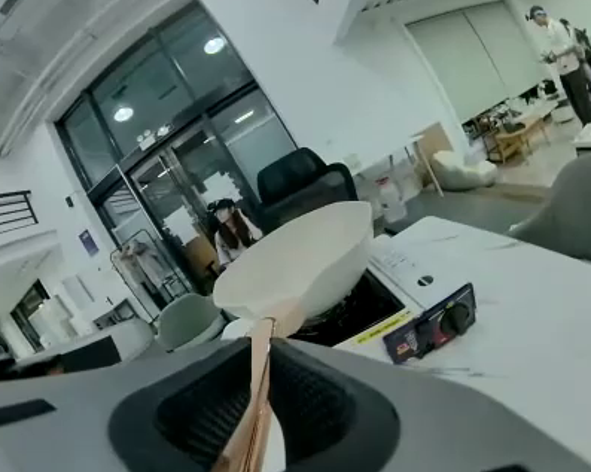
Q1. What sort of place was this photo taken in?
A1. It is a bright indoor room with white walls, like an office or workshop.

Q2. distance from the pan near x=295, y=261 to the stove near x=352, y=314?
A2. 0.17 m

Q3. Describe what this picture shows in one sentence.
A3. A gripper holds a pale pan by its handle near a white table, with chairs, glass doors and people wearing headsets in the background.

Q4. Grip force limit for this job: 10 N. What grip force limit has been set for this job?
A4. 10 N

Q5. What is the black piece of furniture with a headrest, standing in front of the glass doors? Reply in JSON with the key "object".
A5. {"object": "office chair"}

Q6. What distance separates the pan near x=295, y=261 from the camera?
A6. 0.46 m

Q7. Along the viewing direction, how far away is the stove near x=352, y=314?
A7. 0.33 m

